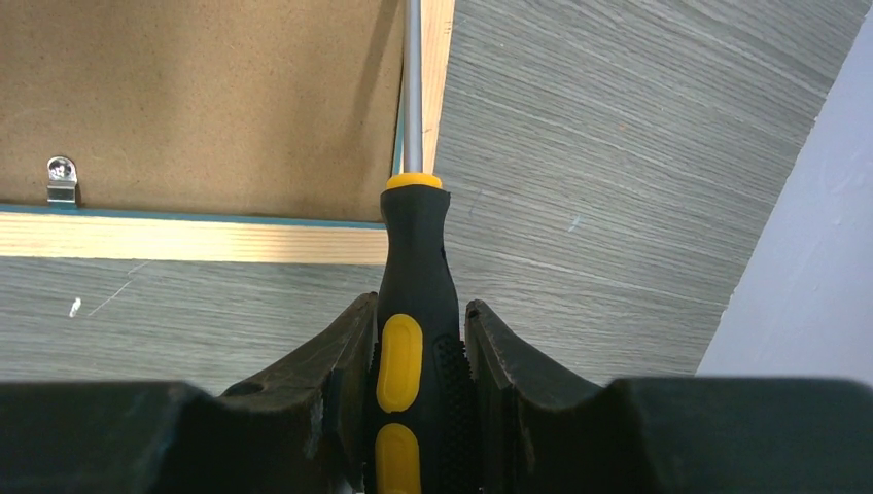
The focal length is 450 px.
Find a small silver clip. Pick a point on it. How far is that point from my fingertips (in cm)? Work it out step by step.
Where the fingertips would meet: pixel (422, 306), depth ~ 14.9 cm
Small silver clip: pixel (62, 169), depth ~ 15.2 cm
Forward = object depth - fingertip depth = 15.2 - 14.9 = 0.3 cm
Right of the fingertips ~ -12.4 cm
Down from the fingertips ~ -4.7 cm
Straight-line distance = sqrt(forward**2 + right**2 + down**2) = sqrt(0.3**2 + (-12.4)**2 + (-4.7)**2) = 13.3 cm
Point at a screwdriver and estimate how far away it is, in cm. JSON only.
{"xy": [422, 429], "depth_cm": 10.3}
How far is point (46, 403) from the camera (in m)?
0.033
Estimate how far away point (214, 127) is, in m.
0.164
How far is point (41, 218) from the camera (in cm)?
15.2
